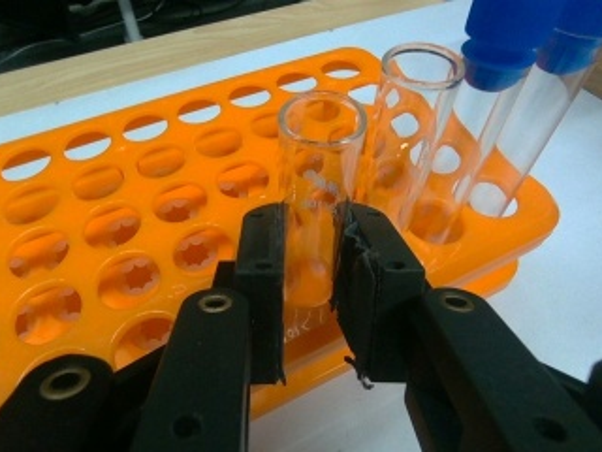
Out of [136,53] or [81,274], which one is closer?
[81,274]

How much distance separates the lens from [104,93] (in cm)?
25.3

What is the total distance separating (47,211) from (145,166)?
0.119 feet

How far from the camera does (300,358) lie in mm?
92

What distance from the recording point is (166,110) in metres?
0.163

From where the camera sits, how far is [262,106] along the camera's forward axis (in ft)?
0.548

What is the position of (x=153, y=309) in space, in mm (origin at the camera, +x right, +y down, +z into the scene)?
(-40, 22, 107)

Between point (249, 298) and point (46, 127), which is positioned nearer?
point (249, 298)

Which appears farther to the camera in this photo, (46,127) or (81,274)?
(46,127)

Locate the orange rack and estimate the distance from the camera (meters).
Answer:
(61, 234), 0.123 meters

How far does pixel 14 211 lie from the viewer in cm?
13.0

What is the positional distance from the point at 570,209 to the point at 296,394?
158 millimetres

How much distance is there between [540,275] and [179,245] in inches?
5.78

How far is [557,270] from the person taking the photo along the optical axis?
178 millimetres

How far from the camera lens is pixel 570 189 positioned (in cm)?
20.8

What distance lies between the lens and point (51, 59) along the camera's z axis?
146.2 centimetres

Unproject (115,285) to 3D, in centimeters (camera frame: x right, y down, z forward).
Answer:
(-5.4, 1.7, 11.5)

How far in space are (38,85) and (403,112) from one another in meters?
0.319

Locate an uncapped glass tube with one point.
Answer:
[318, 177]
